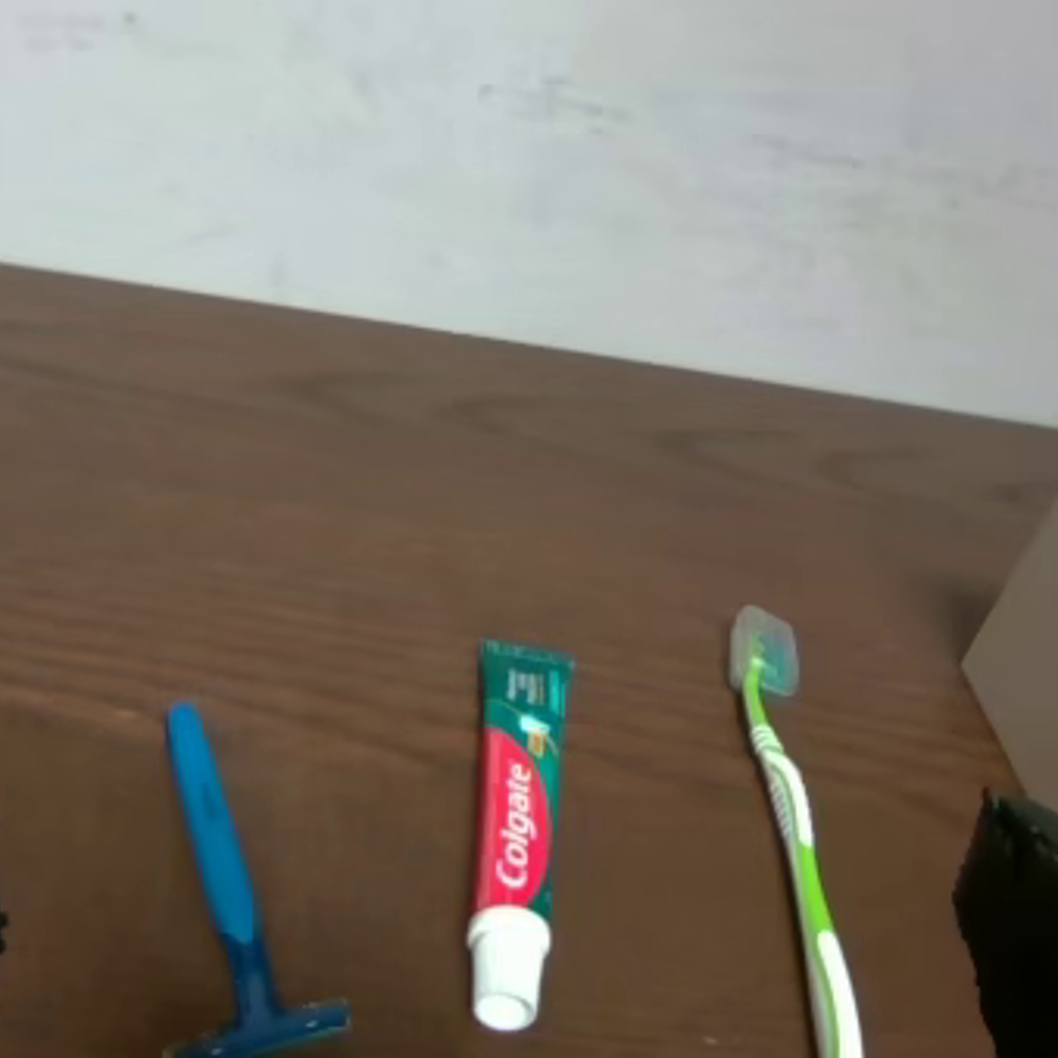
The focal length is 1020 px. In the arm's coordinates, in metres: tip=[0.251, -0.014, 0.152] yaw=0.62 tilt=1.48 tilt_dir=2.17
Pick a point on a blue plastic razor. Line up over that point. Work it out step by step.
Blue plastic razor: pixel (220, 856)
Going straight down, the gripper lands: below the picture
Gap right in the picture ≈ -0.033 m
Gap up in the picture ≈ 0.116 m
Picture right, in the arm's axes = (cos(yaw), sin(yaw)) = (cos(0.62), sin(0.62)) = (0.814, 0.581)
Picture up, in the arm's axes = (-sin(yaw), cos(yaw)) = (-0.581, 0.814)
Move = gap right * picture right + gap up * picture up = -0.033 * (0.814, 0.581) + 0.116 * (-0.581, 0.814) = (-0.094, 0.075) m
Target = tip + move = (0.251, -0.014) + (-0.094, 0.075) = (0.157, 0.061) m
Distance to move = sqrt((-0.094)^2 + 0.075^2) = 0.120 m
Already lined up (within 0.02 m)? 0.120 >= 0.02, so no
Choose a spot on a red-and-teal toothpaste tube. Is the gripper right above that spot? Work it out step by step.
Red-and-teal toothpaste tube: pixel (525, 672)
Going straight down, the gripper lands: below the picture
Gap right in the picture ≈ 0.055 m
Gap up in the picture ≈ 0.206 m
Picture right, in the arm's axes = (cos(yaw), sin(yaw)) = (cos(0.62), sin(0.62)) = (0.814, 0.581)
Picture up, in the arm's axes = (-sin(yaw), cos(yaw)) = (-0.581, 0.814)
Move = gap right * picture right + gap up * picture up = 0.055 * (0.814, 0.581) + 0.206 * (-0.581, 0.814) = (-0.075, 0.200) m
Target = tip + move = (0.251, -0.014) + (-0.075, 0.200) = (0.176, 0.186) m
Distance to move = sqrt((-0.075)^2 + 0.200^2) = 0.214 m
Lined up (within 0.02 m)? 0.214 >= 0.02, so no
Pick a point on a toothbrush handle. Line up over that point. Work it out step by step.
Toothbrush handle: pixel (816, 944)
Going straight down, the gripper lands: below the picture
Gap right in the picture ≈ 0.133 m
Gap up in the picture ≈ 0.110 m
Picture right, in the arm's axes = (cos(yaw), sin(yaw)) = (cos(0.62), sin(0.62)) = (0.814, 0.581)
Picture up, in the arm's axes = (-sin(yaw), cos(yaw)) = (-0.581, 0.814)
Move = gap right * picture right + gap up * picture up = 0.133 * (0.814, 0.581) + 0.110 * (-0.581, 0.814) = (0.044, 0.167) m
Target = tip + move = (0.251, -0.014) + (0.044, 0.167) = (0.295, 0.153) m
Distance to move = sqrt(0.044^2 + 0.167^2) = 0.173 m
Already lined up (within 0.02 m)? 0.173 >= 0.02, so no
